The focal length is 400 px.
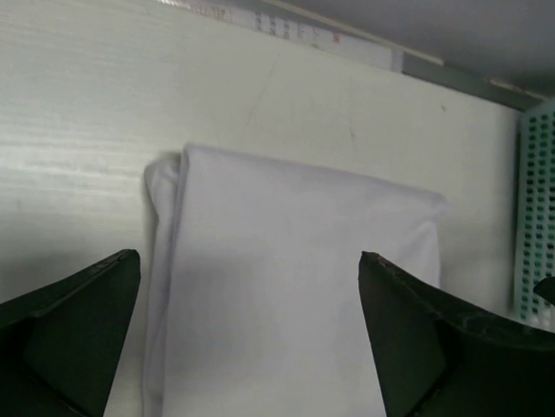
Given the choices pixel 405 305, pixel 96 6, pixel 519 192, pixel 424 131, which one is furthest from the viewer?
pixel 519 192

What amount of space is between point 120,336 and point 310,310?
206 millimetres

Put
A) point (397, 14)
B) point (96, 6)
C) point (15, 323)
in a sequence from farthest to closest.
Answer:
point (397, 14) > point (96, 6) > point (15, 323)

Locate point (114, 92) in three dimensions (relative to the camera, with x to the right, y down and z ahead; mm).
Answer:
(-99, -70, 236)

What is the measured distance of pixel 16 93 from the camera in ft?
0.68

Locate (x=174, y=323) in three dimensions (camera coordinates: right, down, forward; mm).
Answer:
(-68, 75, 254)

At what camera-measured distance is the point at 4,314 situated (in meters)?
0.08

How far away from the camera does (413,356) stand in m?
0.10

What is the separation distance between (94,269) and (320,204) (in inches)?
8.66

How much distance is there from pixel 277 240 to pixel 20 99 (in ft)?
0.60

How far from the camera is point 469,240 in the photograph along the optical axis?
0.44 meters

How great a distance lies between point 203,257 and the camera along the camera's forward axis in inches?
10.31

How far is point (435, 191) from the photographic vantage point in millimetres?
404

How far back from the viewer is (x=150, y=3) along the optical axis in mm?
248

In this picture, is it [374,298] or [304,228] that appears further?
[304,228]

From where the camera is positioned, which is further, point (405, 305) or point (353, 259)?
point (353, 259)

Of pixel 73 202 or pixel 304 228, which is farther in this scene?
pixel 304 228

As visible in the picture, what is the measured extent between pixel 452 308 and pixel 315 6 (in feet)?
0.96

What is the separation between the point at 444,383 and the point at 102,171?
0.702ft

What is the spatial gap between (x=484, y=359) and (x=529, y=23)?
15.03 inches

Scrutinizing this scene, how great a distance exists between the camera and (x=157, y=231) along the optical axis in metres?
0.24

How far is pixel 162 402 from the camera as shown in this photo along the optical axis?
0.25 metres

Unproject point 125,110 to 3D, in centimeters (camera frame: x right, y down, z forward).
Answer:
(-9.4, -6.1, 24.0)
